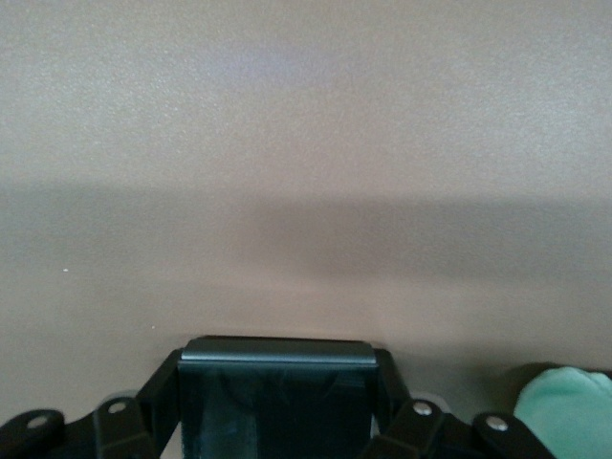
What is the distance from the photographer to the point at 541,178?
5.34 inches

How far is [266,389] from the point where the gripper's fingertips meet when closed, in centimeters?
3.0

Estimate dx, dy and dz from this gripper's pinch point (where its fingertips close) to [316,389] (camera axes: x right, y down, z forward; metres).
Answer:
(0.014, -0.002, -0.029)

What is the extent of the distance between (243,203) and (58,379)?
0.358ft

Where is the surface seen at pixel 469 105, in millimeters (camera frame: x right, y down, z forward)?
(57, -45, 131)

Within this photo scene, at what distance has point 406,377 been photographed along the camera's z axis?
0.151 meters

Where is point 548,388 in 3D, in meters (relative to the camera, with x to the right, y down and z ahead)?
(0.092, 0.061, 0.141)

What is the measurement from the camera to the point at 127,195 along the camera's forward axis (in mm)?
139

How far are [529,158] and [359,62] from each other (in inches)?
2.80

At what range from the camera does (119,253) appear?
143mm

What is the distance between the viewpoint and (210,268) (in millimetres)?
144

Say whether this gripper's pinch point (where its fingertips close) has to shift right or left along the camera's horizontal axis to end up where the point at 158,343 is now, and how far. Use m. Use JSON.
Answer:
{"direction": "left", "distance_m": 0.050}

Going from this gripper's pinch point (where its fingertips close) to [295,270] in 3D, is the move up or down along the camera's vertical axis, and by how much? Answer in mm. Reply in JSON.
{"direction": "up", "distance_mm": 45}

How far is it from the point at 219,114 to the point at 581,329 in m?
0.163

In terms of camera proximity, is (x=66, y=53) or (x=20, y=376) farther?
(x=20, y=376)

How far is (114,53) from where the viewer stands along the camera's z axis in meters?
0.130

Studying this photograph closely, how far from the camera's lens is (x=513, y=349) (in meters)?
0.148

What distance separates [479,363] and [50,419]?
15.0cm

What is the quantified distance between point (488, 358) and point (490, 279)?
3.3 cm

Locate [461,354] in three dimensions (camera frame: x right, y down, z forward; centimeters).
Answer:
(6.2, 5.0, 14.9)

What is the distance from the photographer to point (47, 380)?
0.504 ft

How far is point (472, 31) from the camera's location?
12.7 centimetres

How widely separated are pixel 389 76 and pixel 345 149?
1.17 inches

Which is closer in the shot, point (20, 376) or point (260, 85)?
point (260, 85)
